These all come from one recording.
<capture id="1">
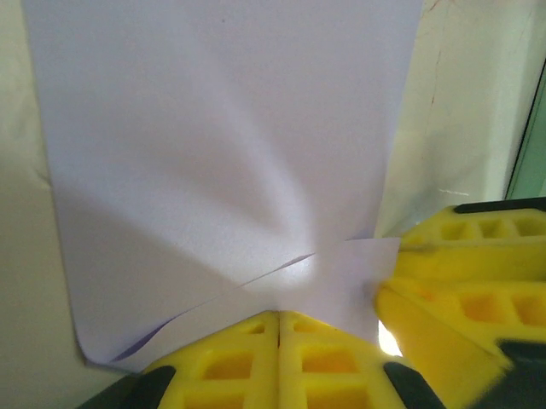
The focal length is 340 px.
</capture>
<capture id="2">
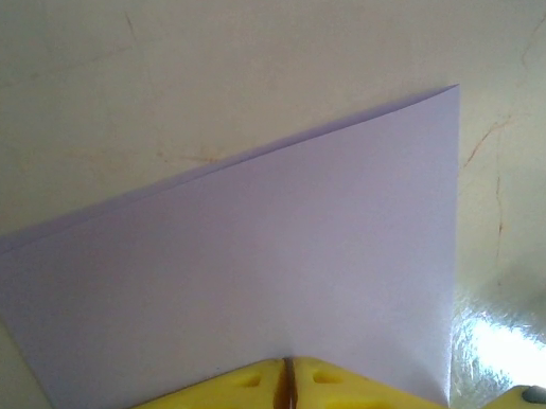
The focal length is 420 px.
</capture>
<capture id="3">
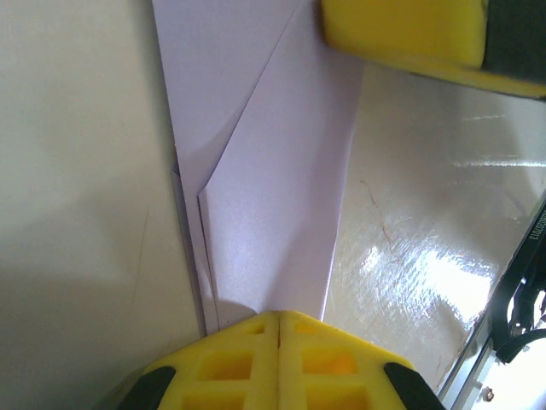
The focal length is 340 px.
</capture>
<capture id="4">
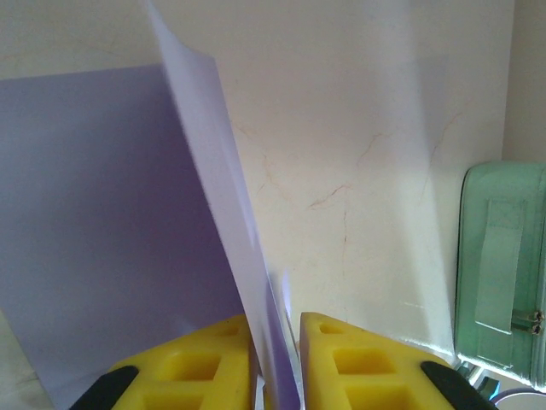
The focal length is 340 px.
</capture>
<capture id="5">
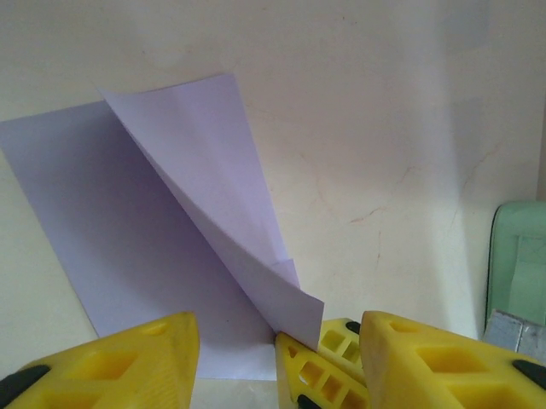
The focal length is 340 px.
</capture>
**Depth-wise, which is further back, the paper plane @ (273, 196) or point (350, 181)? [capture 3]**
point (350, 181)

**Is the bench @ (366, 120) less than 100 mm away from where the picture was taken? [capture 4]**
no

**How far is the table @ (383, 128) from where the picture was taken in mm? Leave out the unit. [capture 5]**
247

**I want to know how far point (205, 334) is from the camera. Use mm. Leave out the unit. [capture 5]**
161

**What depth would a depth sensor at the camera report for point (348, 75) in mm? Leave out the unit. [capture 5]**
218

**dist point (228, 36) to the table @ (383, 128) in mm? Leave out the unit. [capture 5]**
138

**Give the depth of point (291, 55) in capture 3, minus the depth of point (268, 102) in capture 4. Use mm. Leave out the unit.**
-77

